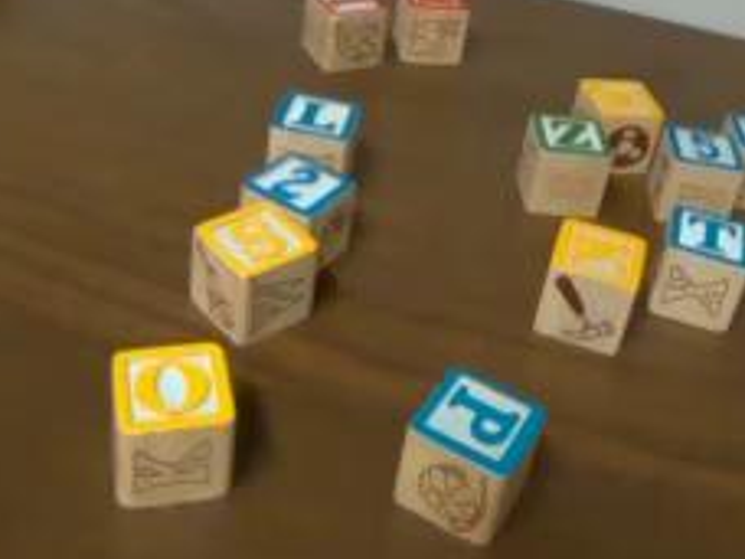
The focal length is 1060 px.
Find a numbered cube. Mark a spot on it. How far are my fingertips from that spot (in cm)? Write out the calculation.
Where the fingertips would meet: at (432, 519), depth ≈ 9.5 cm
Numbered cube: at (468, 442), depth ≈ 27.8 cm
Forward = object depth - fingertip depth = 27.8 - 9.5 = 18.3 cm
Right of the fingertips ≈ 0.9 cm
Down from the fingertips ≈ 4.7 cm
Total distance = √(forward² + right² + down²) = √(18.3² + 0.9² + 4.7²) = 18.9 cm
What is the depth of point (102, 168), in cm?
40.6
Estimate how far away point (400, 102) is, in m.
0.48
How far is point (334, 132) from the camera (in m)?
0.40
